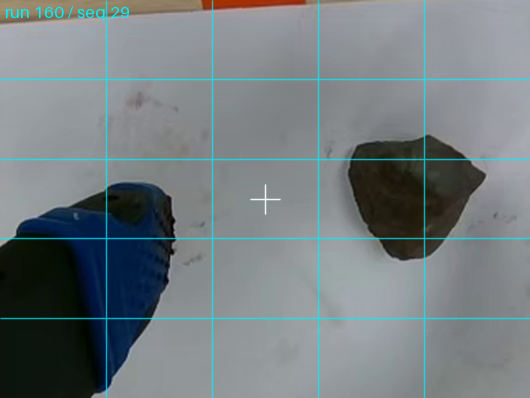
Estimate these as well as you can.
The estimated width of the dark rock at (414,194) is twenty-five millimetres.
